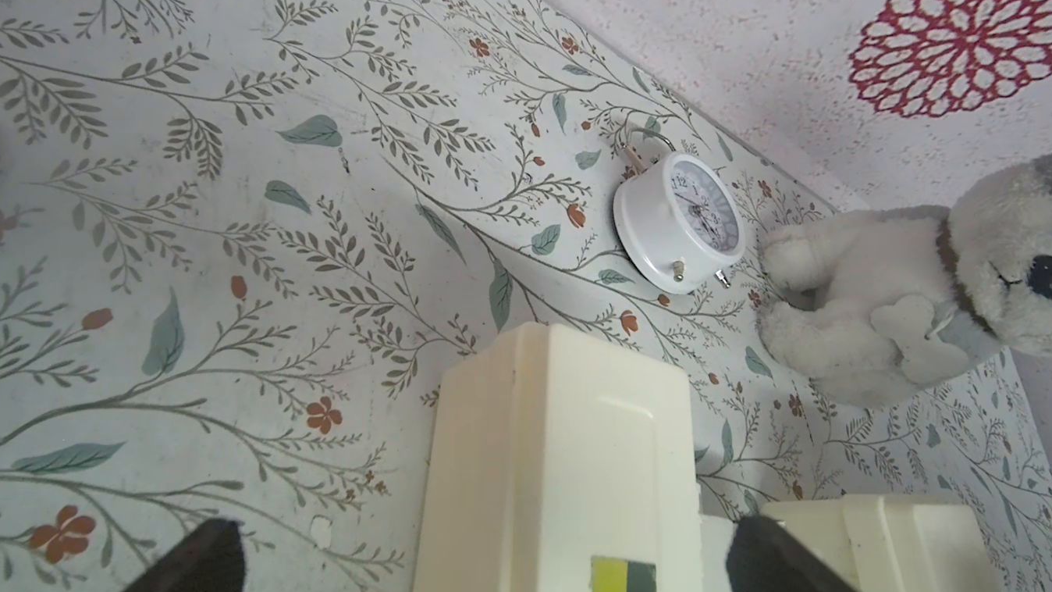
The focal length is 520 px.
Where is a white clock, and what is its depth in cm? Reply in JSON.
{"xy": [680, 223], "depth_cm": 34.0}
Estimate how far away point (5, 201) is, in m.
0.20
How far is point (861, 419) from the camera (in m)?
0.46
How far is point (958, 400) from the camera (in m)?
0.57
